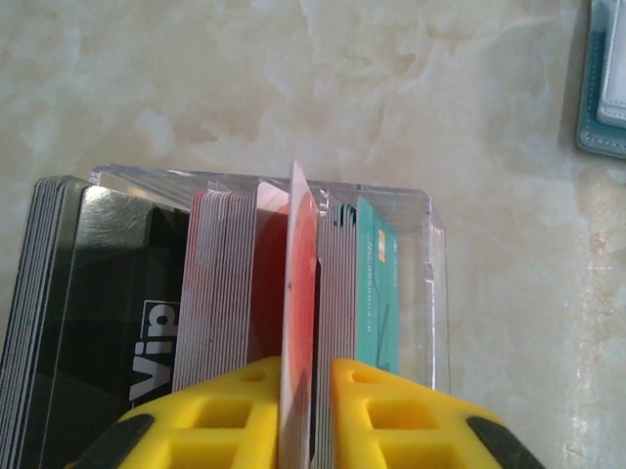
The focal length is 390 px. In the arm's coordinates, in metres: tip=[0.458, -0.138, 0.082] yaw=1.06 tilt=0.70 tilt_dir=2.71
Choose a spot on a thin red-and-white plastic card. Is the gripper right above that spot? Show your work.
Thin red-and-white plastic card: at (298, 294)
Where the gripper would land: (309, 378)
Gap right in the image ≈ -0.002 m
Gap up in the image ≈ 0.018 m
Image right, in the arm's axes = (cos(yaw), sin(yaw)) = (cos(1.06), sin(1.06)) = (0.489, 0.872)
Image up, in the arm's axes = (-sin(yaw), cos(yaw)) = (-0.872, 0.489)
Move = gap right × image right + gap up × image up = -0.002 × (0.489, 0.872) + 0.018 × (-0.872, 0.489) = (-0.017, 0.007) m
Target = tip + move = (0.458, -0.138) + (-0.017, 0.007) = (0.441, -0.131) m
Length of the move = √((-0.017)² + 0.007²) = 0.018 m
Lined up (within 0.02 m)? 0.018 < 0.02, so yes
